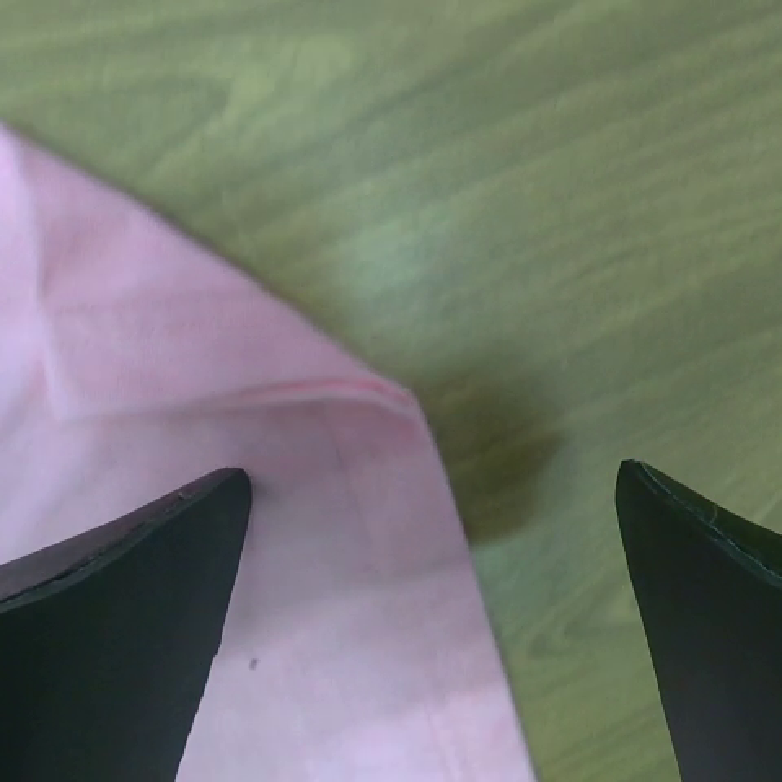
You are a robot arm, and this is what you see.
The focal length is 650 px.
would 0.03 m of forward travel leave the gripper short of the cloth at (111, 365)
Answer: no
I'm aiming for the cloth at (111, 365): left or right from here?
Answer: left
